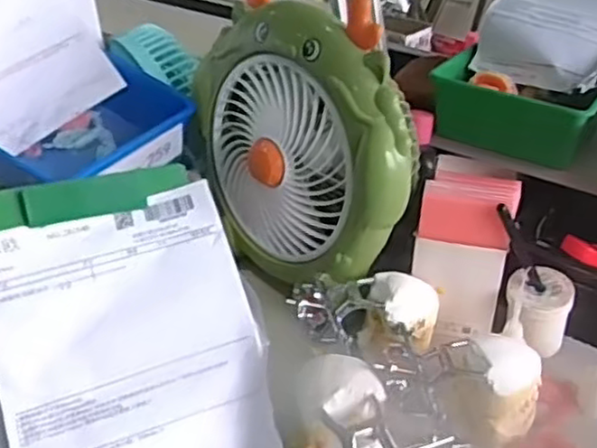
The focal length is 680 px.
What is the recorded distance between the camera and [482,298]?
584 millimetres

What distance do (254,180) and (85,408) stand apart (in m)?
0.27

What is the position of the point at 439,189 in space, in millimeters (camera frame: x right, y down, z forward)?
(115, -28, 545)

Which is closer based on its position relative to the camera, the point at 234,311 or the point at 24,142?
the point at 234,311

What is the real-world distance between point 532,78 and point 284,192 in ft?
0.84

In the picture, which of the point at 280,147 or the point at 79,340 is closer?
the point at 79,340

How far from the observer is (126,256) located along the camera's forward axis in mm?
450

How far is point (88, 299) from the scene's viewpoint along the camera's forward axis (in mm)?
440

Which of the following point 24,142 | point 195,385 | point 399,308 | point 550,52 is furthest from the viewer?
point 24,142

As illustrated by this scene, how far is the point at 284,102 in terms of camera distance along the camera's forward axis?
58.2 centimetres

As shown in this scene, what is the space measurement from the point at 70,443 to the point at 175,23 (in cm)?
92.6

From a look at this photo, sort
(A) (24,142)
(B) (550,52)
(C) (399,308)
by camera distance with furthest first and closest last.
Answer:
(A) (24,142)
(B) (550,52)
(C) (399,308)

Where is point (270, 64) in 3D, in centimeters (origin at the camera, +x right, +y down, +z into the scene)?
(-2.2, -13.3, 58.0)

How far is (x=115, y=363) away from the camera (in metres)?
0.43

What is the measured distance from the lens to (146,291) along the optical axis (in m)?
0.45

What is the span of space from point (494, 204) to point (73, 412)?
32.2 centimetres

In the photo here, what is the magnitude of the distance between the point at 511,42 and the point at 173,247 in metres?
0.39

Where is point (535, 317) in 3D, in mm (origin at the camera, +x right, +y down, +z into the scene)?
(197, 78, 549)

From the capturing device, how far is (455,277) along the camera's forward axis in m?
0.58

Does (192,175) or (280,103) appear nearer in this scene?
(280,103)

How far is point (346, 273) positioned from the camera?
58.0cm

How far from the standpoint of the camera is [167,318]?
44.0cm

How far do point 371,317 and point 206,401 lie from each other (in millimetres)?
204
